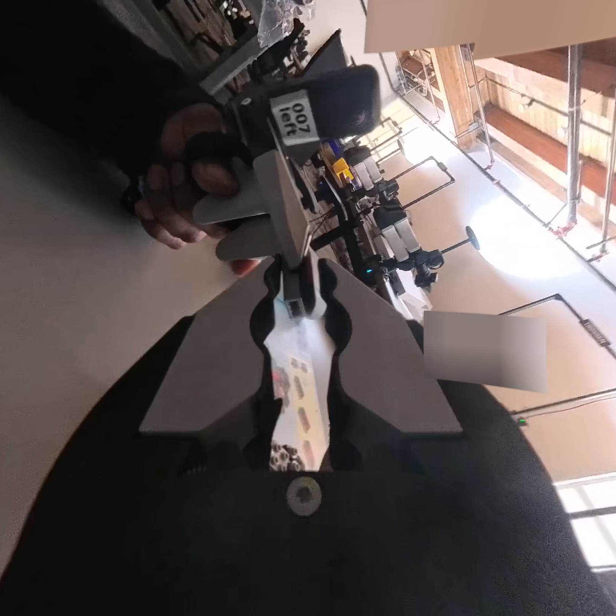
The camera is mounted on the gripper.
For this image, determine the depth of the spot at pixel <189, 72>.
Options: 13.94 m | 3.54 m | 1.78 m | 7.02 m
1.78 m
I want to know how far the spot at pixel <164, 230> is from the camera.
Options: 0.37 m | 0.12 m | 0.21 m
0.21 m
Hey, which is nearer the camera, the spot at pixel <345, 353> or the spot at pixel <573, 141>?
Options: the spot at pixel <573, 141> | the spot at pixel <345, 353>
the spot at pixel <345, 353>
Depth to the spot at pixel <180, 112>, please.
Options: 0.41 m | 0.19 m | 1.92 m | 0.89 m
0.19 m
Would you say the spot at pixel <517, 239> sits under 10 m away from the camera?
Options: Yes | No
Yes
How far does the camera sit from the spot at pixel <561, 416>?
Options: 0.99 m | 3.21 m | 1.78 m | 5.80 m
3.21 m
